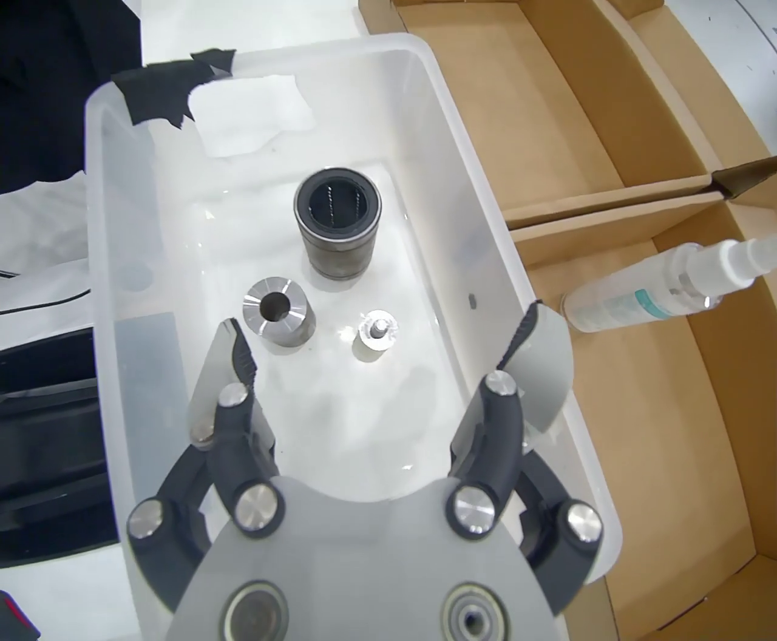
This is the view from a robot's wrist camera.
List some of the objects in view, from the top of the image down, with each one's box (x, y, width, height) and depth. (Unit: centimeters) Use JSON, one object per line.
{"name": "clear plastic bin", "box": [86, 34, 536, 544], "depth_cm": 23.0}
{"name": "metal cylinder with hole", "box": [294, 168, 87, 112], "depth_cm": 19.9}
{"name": "small silver metal part", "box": [243, 276, 73, 71], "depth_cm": 18.0}
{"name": "small silver metal part", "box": [485, 370, 32, 26], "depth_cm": 8.4}
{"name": "small silver metal part", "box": [234, 483, 44, 49], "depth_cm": 5.5}
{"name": "small silver metal part", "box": [453, 486, 42, 48], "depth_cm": 5.5}
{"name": "small silver metal part", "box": [127, 498, 36, 42], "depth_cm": 6.5}
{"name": "small silver metal part", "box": [567, 503, 35, 40], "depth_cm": 6.6}

